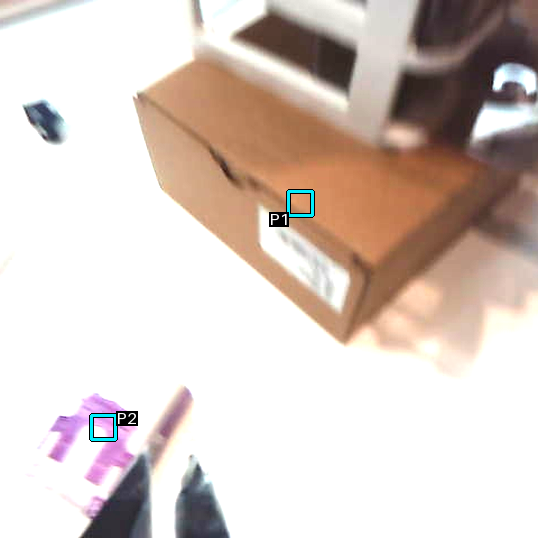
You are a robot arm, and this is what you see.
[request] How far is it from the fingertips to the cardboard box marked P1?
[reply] 16 cm.
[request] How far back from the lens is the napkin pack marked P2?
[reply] 25 cm.
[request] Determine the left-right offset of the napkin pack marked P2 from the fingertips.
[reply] 5 cm to the left.
